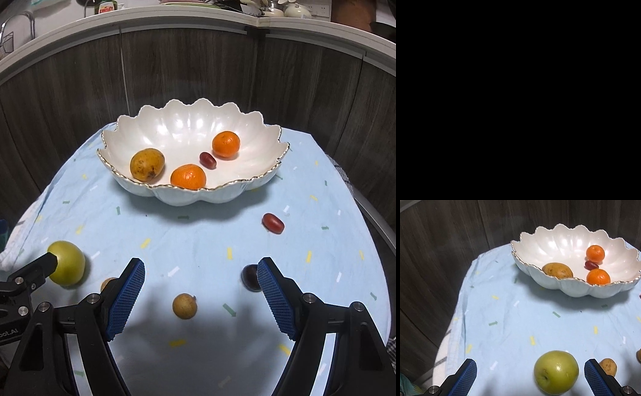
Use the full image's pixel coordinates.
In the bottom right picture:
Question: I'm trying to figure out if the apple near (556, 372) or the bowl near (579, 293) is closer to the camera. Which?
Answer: The apple.

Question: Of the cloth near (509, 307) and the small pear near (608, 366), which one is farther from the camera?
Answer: The cloth.

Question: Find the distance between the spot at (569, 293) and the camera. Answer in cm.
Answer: 20 cm.

